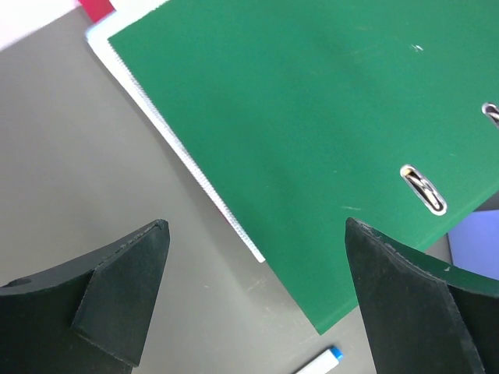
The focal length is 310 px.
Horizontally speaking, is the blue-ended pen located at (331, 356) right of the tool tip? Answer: yep
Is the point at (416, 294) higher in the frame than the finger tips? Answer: nope
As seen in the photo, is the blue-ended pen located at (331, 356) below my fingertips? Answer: yep
